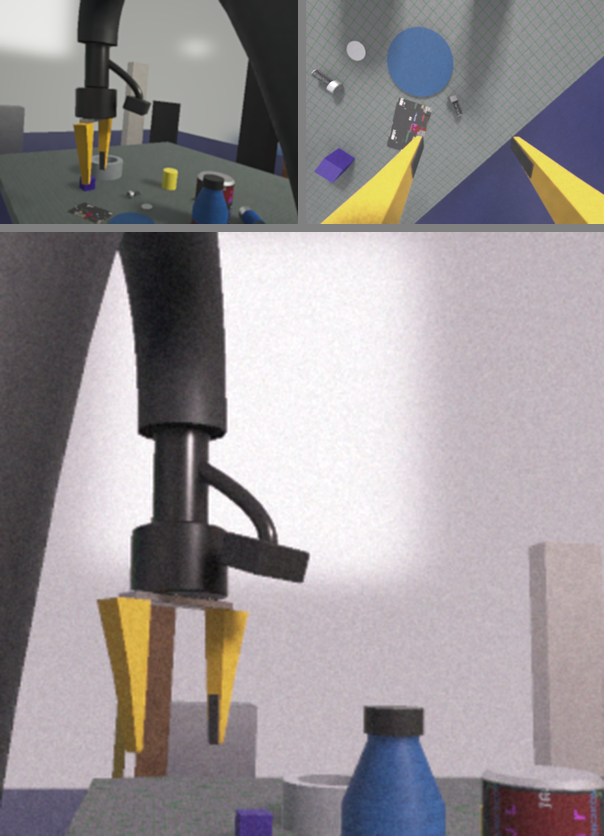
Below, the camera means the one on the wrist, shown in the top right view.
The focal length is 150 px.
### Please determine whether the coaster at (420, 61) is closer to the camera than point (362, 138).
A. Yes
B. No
A

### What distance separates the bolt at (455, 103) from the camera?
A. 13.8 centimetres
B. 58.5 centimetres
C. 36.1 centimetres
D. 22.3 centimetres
D

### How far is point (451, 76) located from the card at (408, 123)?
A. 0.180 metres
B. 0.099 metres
B

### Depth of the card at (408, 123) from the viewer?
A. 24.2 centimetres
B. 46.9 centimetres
A

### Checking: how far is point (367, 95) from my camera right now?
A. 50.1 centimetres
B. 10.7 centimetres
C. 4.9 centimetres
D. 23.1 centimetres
D

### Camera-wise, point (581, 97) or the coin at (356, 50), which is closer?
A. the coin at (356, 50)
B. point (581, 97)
A

